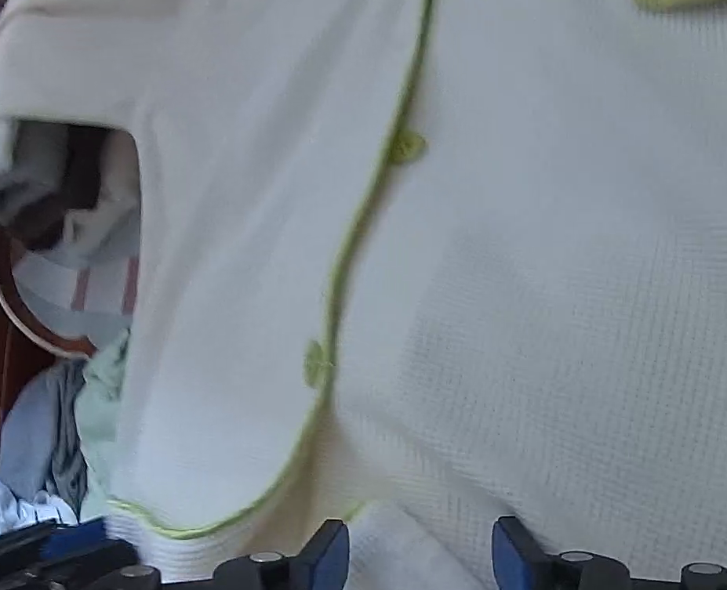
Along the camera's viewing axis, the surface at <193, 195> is 366mm out.
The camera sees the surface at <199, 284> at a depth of 324mm.
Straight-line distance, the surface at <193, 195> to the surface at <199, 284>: 74mm.
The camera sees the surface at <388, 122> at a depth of 251mm.
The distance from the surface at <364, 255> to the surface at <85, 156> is 365mm.
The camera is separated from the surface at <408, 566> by 172mm.
